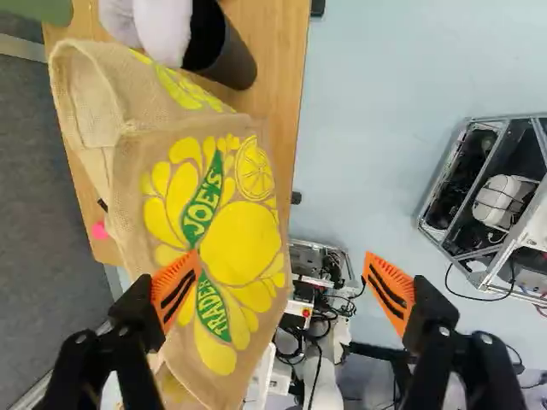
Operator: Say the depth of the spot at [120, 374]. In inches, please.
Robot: 3.4 in
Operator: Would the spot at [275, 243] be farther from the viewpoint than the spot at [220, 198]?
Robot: Yes
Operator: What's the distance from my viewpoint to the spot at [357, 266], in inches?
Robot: 50.7 in
